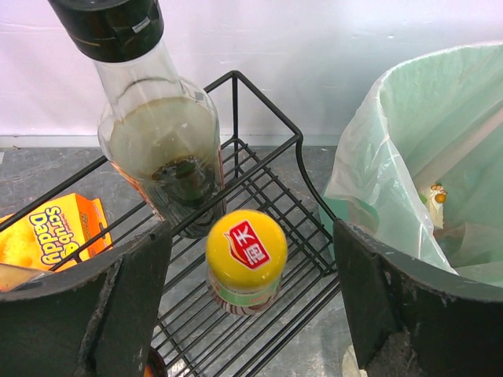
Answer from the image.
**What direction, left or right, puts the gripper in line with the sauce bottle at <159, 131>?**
left

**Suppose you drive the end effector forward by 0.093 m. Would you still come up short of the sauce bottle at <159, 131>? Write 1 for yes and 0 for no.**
0

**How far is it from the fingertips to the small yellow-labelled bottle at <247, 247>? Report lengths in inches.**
1.1 in

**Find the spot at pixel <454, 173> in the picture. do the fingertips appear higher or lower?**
lower

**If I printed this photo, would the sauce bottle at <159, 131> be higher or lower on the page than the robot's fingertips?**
higher

